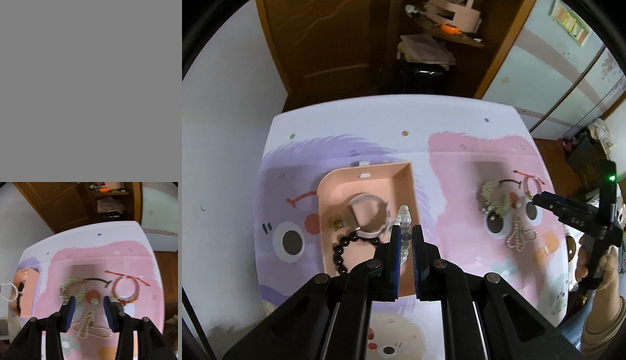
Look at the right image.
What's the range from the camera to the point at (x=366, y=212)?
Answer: Roughly 252 millimetres from the viewpoint.
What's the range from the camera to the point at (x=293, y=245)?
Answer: Roughly 221 millimetres from the viewpoint.
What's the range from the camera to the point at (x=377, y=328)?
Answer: Roughly 192 millimetres from the viewpoint.
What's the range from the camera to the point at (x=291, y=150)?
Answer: Roughly 274 millimetres from the viewpoint.
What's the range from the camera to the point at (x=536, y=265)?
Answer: Roughly 247 millimetres from the viewpoint.
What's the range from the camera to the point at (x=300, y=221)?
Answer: Roughly 235 millimetres from the viewpoint.
